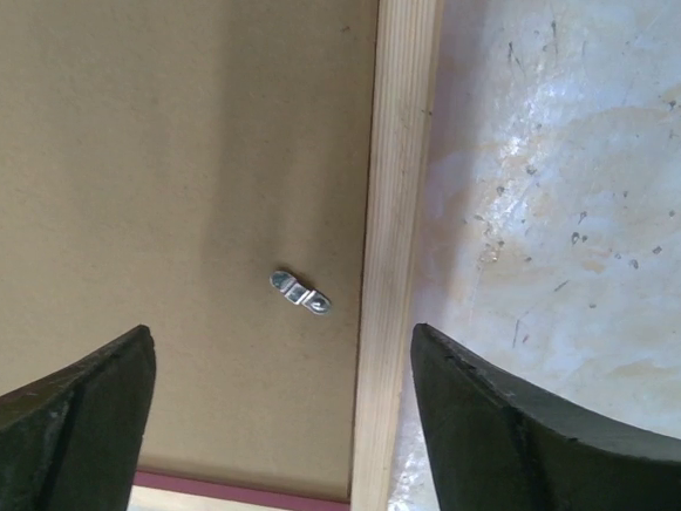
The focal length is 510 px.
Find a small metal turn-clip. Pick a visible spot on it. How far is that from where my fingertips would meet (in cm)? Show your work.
Where the fingertips would meet: at (283, 333), depth ≈ 14.9 cm
Small metal turn-clip: at (300, 290), depth ≈ 18.6 cm
Forward = object depth - fingertip depth = 18.6 - 14.9 = 3.7 cm
Right of the fingertips ≈ 0.5 cm
Down from the fingertips ≈ -1.1 cm
Distance = √(forward² + right² + down²) = √(3.7² + 0.5² + (-1.1)²) = 3.9 cm
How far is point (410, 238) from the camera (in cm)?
16.6
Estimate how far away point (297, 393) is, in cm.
21.1
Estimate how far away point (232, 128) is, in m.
0.164
